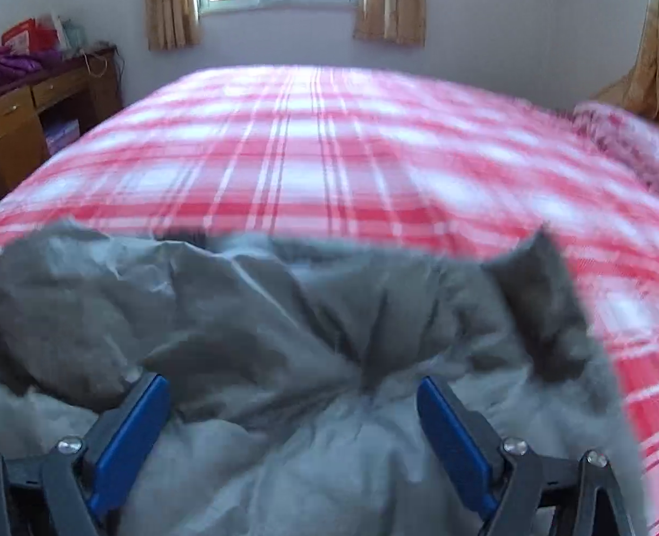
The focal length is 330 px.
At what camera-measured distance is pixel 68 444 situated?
0.053 metres

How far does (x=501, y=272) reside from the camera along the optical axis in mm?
180

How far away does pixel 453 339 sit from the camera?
0.158 meters

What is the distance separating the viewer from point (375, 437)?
4.63 inches

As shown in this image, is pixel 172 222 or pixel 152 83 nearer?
pixel 172 222

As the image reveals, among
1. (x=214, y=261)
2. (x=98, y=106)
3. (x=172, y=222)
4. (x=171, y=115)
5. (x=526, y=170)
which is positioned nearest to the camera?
(x=214, y=261)

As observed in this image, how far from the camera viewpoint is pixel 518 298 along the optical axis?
0.558 feet

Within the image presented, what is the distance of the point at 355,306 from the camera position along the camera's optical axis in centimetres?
15.5

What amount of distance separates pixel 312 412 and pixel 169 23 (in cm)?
215.8

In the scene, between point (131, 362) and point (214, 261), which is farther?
point (214, 261)

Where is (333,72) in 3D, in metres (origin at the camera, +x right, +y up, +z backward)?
(0.031, 0.659, -0.982)

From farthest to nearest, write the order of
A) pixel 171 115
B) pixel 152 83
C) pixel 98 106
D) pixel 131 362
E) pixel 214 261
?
1. pixel 152 83
2. pixel 98 106
3. pixel 171 115
4. pixel 214 261
5. pixel 131 362

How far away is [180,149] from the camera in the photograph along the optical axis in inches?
15.63

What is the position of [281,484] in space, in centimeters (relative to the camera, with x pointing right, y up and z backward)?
(-1.5, -7.5, -9.7)

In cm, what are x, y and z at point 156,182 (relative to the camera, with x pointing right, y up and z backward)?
(-18.8, 9.7, -32.2)

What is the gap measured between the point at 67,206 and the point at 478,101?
3.479 feet

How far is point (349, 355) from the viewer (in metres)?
0.149

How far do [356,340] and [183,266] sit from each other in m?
0.086

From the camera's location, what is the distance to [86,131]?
151.2cm

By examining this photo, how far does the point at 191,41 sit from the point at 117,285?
2.048m

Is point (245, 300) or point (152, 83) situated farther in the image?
point (152, 83)

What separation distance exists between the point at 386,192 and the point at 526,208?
179 mm

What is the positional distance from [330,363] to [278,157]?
0.991ft
